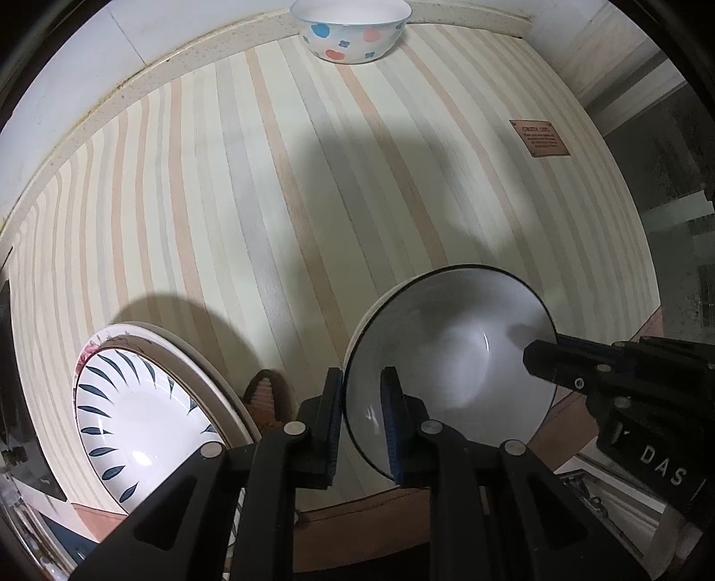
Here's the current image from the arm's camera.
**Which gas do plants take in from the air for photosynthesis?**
Plants take in carbon dioxide for photosynthesis.

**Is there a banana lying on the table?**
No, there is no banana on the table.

**What's nearer the camera in this picture, pixel (427, 292) or the brown label at (538, 138)? Return JSON.**
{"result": "pixel (427, 292)"}

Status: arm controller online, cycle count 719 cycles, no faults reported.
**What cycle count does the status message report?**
719 cycles

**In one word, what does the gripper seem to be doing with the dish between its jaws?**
Grasping

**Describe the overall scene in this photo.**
A black gripper reaches over a table covered with a striped cloth. A plain pale bowl or dish with a dark rim is at the gripper's jaws, and a stack of dishes topped by one with blue leaf-like marks sits to the left. A white bowl with colorful spots stands near the far edge of the table.

